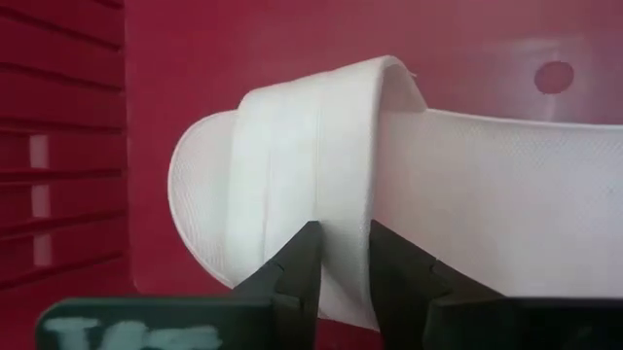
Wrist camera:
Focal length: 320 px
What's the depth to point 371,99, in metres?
I'd estimate 0.102 metres.
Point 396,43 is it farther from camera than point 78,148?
No
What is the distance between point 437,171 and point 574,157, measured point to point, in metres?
Straight line: 0.055 metres.
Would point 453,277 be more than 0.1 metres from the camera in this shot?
No
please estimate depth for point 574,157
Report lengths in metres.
That's 0.133 metres.
